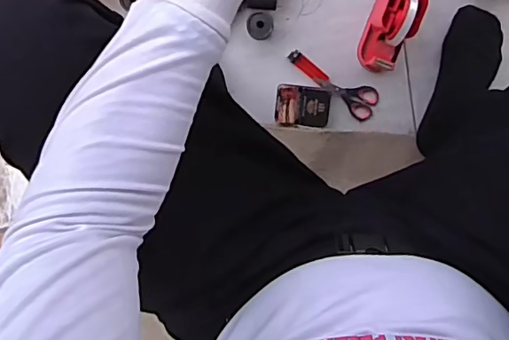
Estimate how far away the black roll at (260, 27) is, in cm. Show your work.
Endpoints: (260, 11), (260, 41)
Actual size ≈ 4.9 cm
Size in pixels = 41 − 11 = 30 px
Focal length ≈ 500 px
Distance = focal length × actual size ÷ size in pixels = 500 × 4.9 ÷ 30 = 81.7 cm
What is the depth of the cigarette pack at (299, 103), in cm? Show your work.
Endpoints: (275, 105), (330, 105)
Actual size ≈ 9.5 cm
Size in pixels = 330 − 275 = 55 px
Distance = focal length × actual size ÷ size in pixels = 500 × 9.5 ÷ 55 = 86.4 cm
